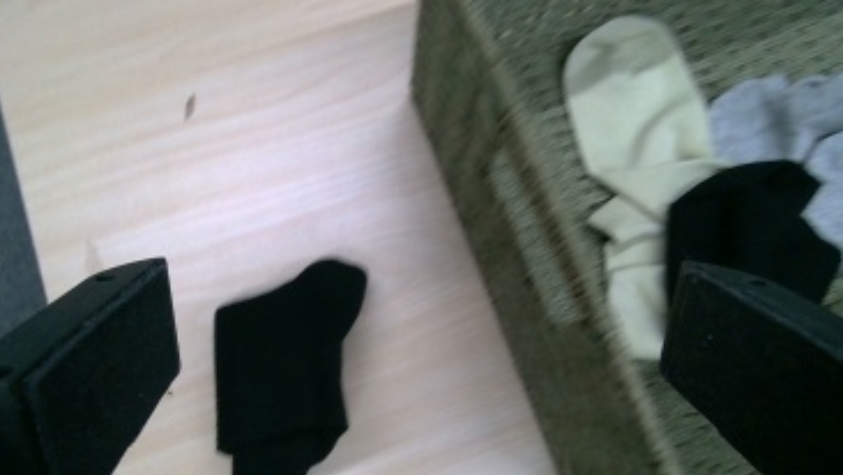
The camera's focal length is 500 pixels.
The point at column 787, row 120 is 3.3 cm above the work surface.
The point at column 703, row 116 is 2.2 cm above the work surface.
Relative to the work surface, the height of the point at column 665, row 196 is 1.9 cm.
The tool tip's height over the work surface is 18.1 cm.
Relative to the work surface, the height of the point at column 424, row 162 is 0.0 cm.
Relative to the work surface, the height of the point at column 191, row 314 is 0.0 cm.
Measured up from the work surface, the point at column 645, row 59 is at 1.6 cm.
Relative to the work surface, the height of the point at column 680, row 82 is 1.7 cm.
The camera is 29.1 cm above the work surface.
